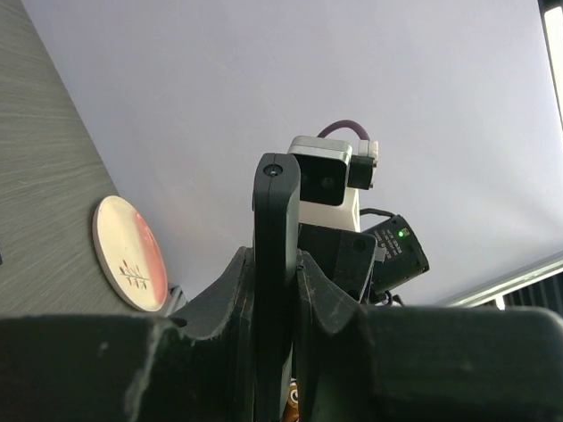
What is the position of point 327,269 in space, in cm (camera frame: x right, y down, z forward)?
(2.9, 3.7, 22.1)

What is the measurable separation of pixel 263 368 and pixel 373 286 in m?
0.202

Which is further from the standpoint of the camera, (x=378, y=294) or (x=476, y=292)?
(x=476, y=292)

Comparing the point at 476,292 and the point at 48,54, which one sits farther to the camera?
the point at 476,292

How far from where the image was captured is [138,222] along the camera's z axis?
66.8 centimetres

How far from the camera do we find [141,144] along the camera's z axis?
26.87 inches

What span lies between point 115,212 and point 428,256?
66.4 centimetres

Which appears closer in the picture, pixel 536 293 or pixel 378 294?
pixel 378 294

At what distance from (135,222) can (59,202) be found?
0.625ft

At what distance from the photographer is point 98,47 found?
63.7 centimetres

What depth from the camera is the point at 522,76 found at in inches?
28.49

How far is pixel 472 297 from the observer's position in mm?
821

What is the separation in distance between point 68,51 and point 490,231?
94.9 cm

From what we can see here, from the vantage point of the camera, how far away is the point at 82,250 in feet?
1.560

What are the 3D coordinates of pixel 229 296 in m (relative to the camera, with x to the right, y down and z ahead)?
(-0.013, 0.022, 0.090)

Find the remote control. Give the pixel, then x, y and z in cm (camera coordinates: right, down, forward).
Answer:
(275, 220), at (-0.2, 0.3, 9.4)

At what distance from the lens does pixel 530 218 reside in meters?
0.802

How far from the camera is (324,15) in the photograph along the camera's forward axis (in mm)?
664
